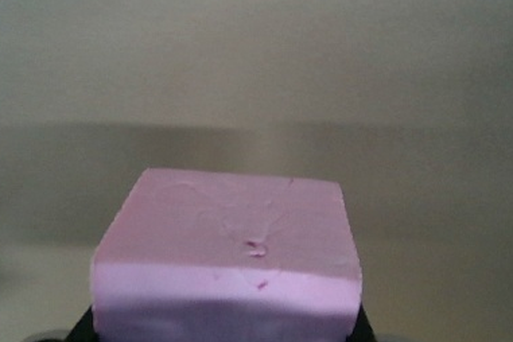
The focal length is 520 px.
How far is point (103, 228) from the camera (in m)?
0.267
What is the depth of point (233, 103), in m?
0.243
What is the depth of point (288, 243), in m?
0.133
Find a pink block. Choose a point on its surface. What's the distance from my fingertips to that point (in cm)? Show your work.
Where the fingertips would meet: pixel (231, 320), depth: about 16.4 cm
Pink block: pixel (228, 275), depth: about 12.1 cm
Forward = object depth - fingertip depth = 12.1 - 16.4 = -4.3 cm
Right of the fingertips: about 0.2 cm
Down from the fingertips: about -2.7 cm
Straight-line distance = sqrt(forward^2 + right^2 + down^2) = sqrt((-4.3)^2 + 0.2^2 + (-2.7)^2) = 5.1 cm
